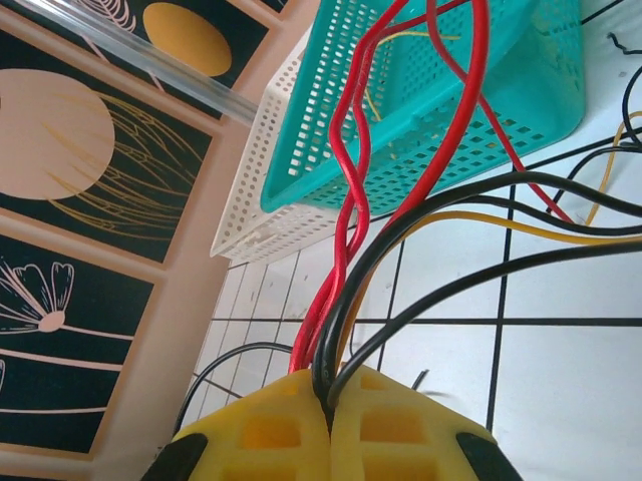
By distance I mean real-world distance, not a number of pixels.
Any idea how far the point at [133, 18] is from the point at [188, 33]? around 10.8 cm
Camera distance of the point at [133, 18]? around 76.2 cm
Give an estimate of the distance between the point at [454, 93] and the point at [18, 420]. around 79.6 cm
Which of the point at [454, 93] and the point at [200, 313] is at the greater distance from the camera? the point at [200, 313]
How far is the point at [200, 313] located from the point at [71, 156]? around 38.4 cm
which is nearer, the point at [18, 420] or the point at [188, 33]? the point at [18, 420]
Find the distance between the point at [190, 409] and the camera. around 65.3 cm
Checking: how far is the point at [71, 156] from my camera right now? around 73.9 cm
